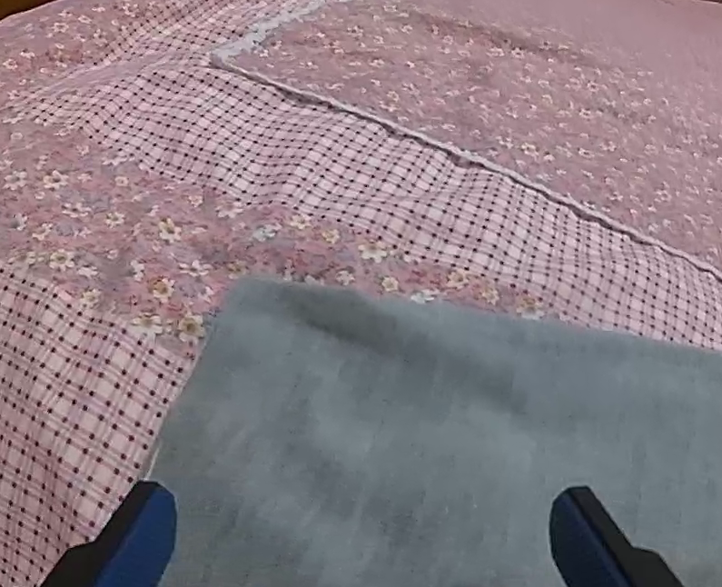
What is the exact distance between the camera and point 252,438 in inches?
6.79

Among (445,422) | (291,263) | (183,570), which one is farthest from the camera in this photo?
(291,263)

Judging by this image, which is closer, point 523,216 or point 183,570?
point 183,570

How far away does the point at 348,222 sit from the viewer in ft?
0.765

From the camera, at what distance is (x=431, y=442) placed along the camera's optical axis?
17.3cm

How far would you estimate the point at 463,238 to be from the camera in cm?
23.9

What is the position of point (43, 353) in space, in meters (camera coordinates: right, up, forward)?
(-0.119, -0.020, 0.185)

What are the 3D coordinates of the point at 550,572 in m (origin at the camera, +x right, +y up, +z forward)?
(0.056, -0.081, 0.143)

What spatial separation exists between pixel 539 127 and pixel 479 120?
0.045m

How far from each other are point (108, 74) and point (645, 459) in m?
0.330

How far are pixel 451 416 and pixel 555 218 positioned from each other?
133mm

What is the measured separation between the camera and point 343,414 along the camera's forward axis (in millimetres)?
179

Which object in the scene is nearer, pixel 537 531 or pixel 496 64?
pixel 537 531

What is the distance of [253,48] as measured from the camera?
33.1 centimetres

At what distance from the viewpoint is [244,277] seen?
0.212 m

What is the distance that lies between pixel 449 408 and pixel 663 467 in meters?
0.083

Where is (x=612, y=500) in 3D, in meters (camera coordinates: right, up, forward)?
(0.084, -0.067, 0.162)

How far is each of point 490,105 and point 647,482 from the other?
0.251m

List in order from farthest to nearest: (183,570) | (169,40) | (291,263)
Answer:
(169,40) > (291,263) > (183,570)

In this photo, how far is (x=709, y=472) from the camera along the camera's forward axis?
6.81 inches

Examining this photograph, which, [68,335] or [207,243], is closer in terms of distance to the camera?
[68,335]

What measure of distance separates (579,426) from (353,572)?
9.4 cm

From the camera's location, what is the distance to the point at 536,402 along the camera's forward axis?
187 millimetres
